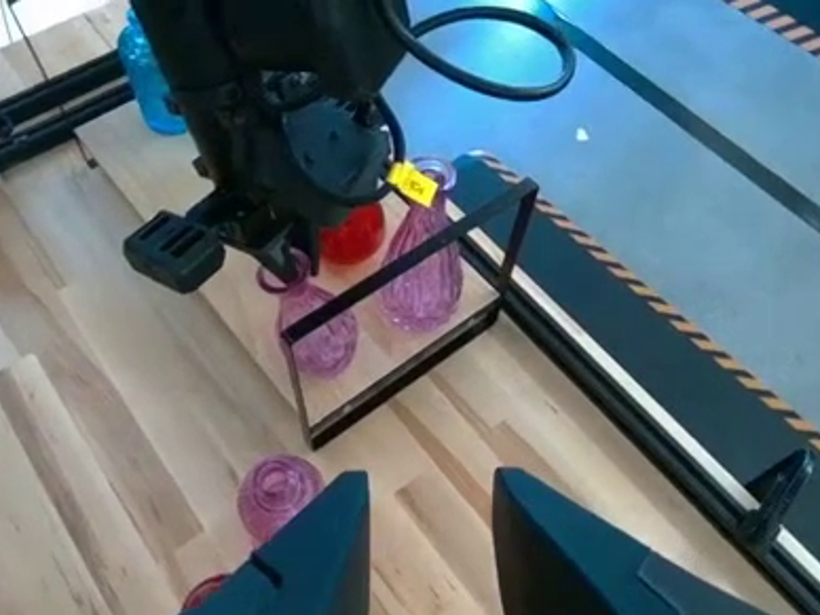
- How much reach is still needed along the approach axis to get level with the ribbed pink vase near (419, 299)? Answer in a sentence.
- The forward offset of the ribbed pink vase near (419, 299) from the gripper's fingertips along the approach axis is 42.6 cm.
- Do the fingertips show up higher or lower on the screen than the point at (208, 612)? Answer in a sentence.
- The fingertips are higher in the shot.
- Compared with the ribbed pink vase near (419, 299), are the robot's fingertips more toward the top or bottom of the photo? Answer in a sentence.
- The robot's fingertips are nearer the bottom of the photo than the ribbed pink vase near (419, 299).
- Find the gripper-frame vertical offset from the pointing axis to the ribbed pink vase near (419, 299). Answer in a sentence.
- For the arm to point straight at the ribbed pink vase near (419, 299), its up/down shift in the tool frame is 7.3 cm down.
